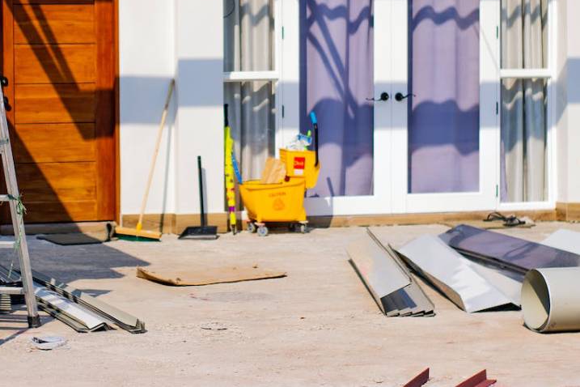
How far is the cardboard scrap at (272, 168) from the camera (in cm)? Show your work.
Edges: (272, 157), (272, 183)
Physical size ≈ 20.0 cm
Size in pixels = 183 − 157 = 26 px
Focal length ≈ 1710 px
Distance from the camera = focal length × physical size / size in pixels = 1710 × 20.0 / 26 = 1315.4 cm
